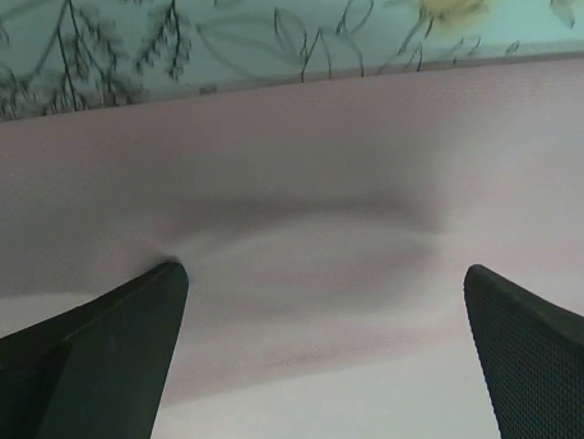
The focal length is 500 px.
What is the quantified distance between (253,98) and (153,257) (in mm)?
54

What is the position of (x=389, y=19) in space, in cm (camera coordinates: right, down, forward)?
(2.3, -4.7, 11.5)

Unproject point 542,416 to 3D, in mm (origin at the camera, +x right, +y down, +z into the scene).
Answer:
(48, 38, 92)

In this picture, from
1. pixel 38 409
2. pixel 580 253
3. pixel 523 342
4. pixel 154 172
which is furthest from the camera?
pixel 580 253

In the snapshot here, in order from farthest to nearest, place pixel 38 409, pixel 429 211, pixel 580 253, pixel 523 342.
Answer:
pixel 580 253
pixel 429 211
pixel 523 342
pixel 38 409

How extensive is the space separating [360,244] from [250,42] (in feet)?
0.229

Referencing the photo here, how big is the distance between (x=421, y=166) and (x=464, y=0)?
0.045m

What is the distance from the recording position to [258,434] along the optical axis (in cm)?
20.5

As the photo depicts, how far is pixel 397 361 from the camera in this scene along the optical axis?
0.192 metres

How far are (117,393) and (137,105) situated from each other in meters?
0.064

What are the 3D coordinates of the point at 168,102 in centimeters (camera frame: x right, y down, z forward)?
(-2.9, -2.7, 11.9)

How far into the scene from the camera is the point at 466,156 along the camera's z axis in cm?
14.2

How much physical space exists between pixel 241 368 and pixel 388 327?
5.4 cm

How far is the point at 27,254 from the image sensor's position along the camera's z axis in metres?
0.136

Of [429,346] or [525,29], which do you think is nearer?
[525,29]

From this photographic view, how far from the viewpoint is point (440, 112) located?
0.132 m

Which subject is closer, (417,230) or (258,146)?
(258,146)

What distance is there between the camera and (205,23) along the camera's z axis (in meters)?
0.109

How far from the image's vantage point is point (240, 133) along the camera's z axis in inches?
4.97

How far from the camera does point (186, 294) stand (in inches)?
6.14

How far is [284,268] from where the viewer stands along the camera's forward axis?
0.155m

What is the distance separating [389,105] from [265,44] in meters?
0.036

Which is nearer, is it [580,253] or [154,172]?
[154,172]
